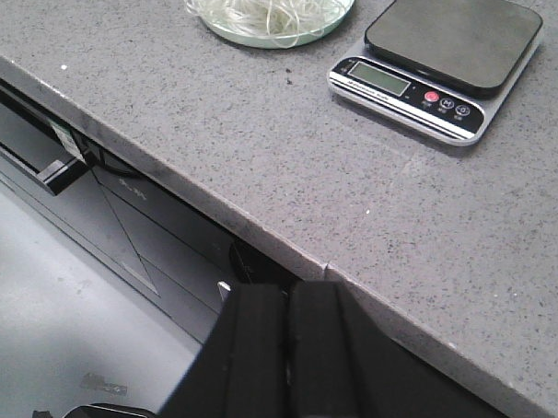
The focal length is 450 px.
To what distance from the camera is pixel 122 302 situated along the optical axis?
124.5 cm

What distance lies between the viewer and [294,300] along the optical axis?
0.102 metres

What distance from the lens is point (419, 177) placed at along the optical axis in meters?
0.379

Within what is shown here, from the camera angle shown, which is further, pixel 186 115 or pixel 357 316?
pixel 186 115

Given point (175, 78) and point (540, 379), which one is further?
point (175, 78)

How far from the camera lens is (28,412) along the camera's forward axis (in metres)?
1.096

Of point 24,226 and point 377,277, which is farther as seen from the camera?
point 24,226

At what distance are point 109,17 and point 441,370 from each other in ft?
1.589

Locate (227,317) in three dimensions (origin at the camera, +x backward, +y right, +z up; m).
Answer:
(-0.094, -0.010, -0.022)

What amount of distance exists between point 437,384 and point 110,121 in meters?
0.402

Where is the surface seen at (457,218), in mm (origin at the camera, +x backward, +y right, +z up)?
(-356, 139, -7)

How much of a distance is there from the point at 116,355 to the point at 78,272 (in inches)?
11.06

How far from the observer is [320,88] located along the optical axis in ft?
1.447

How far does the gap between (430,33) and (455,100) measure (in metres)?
0.080

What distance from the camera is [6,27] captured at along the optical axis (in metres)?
0.499

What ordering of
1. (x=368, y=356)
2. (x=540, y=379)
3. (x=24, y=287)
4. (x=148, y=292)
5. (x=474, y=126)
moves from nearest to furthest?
1. (x=368, y=356)
2. (x=540, y=379)
3. (x=474, y=126)
4. (x=148, y=292)
5. (x=24, y=287)

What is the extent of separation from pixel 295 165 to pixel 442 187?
12.2cm

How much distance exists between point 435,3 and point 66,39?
1.276 feet

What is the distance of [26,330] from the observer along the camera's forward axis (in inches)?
47.56

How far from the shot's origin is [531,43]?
428 mm

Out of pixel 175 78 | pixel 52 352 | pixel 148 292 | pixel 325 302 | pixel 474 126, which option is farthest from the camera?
pixel 52 352

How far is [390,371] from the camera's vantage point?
76 millimetres

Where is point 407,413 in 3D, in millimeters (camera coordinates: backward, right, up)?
(-66, 18, -29)
